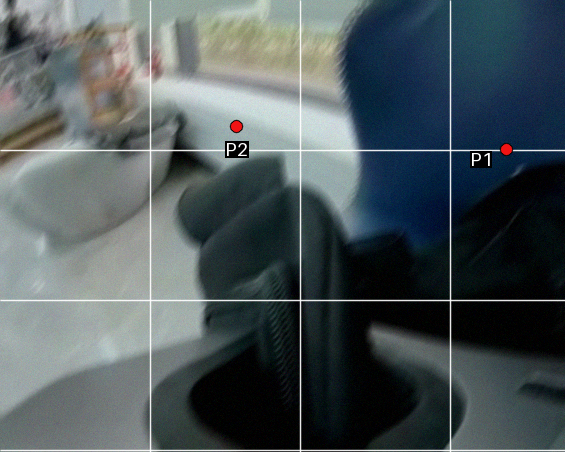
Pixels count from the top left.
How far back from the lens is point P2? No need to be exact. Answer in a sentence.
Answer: Relative to the camera, point P2 sits at a depth of 76 cm.
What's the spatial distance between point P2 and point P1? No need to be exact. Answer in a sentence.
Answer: The 3D distance between point P2 and point P1 comes to 76 cm.
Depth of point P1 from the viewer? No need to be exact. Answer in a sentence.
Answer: The photo places point P1 at a depth of 17 cm.
